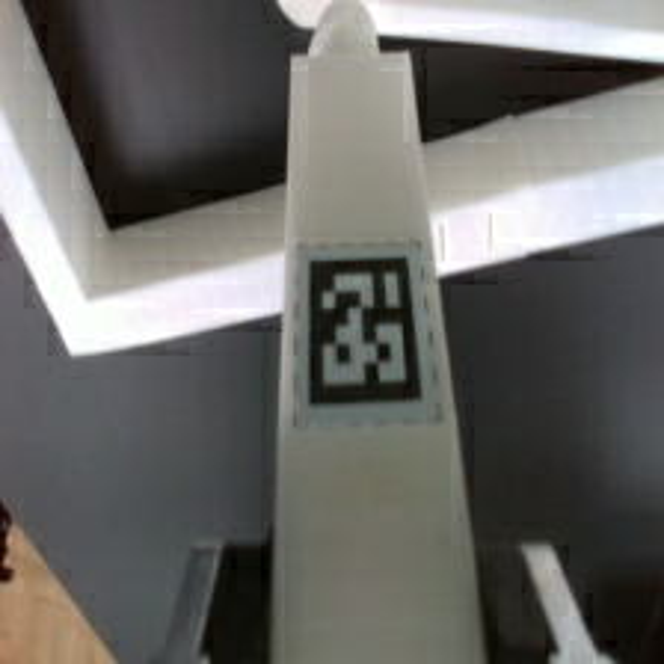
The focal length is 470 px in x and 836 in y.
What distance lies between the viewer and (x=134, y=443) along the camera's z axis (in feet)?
1.05

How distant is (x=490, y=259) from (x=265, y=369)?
0.463 ft

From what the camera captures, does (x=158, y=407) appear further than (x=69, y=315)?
Yes

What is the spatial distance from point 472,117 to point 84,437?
0.899ft

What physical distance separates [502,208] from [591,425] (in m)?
0.15

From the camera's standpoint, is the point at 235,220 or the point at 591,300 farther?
the point at 591,300

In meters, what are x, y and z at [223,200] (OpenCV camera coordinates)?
(-0.057, -0.036, 0.238)

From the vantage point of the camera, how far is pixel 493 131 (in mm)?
213

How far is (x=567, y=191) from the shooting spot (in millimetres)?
194

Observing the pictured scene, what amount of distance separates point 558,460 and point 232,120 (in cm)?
24.4

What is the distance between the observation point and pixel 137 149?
0.23 metres

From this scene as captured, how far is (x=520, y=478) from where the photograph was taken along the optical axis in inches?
12.80

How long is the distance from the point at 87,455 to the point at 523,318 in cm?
29.2

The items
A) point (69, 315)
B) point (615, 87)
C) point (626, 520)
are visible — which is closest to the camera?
point (615, 87)

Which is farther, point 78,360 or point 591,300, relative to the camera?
point 78,360

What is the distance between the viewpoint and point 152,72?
21.1cm

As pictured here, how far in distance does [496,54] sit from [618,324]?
0.13 meters

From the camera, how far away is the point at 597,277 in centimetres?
25.1

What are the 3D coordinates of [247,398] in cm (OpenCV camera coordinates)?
(-5.7, 2.6, 29.9)

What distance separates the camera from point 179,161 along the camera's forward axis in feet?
0.75

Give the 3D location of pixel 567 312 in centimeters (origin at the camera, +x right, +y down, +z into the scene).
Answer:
(12.9, -0.4, 26.2)

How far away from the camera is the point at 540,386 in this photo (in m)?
0.29

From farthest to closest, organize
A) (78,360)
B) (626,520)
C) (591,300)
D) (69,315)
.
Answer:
(626,520), (78,360), (591,300), (69,315)
